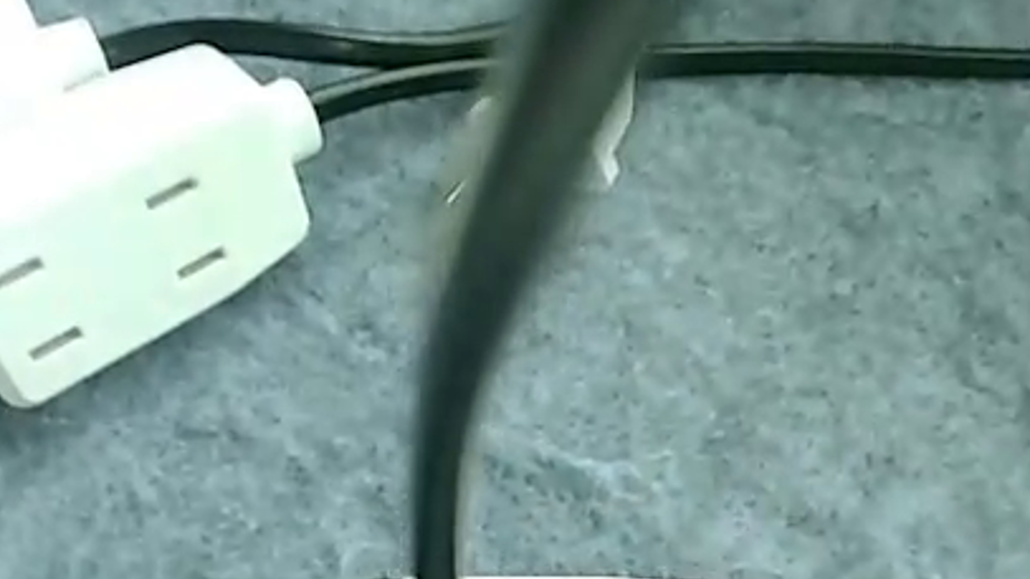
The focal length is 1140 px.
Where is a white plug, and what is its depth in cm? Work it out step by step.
Location: (84, 228)
Opposite edges: (61, 97), (185, 320)
Span in the image = √((185 − 61)² + (320 − 97)²) = 255 px
Actual span ≈ 3.2 cm
Distance from the camera = focal length × actual span ÷ span in the image = 1140 × 3.2 ÷ 255 = 14.3 cm
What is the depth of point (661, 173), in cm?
18.5
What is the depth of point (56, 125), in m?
0.14
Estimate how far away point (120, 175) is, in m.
0.14
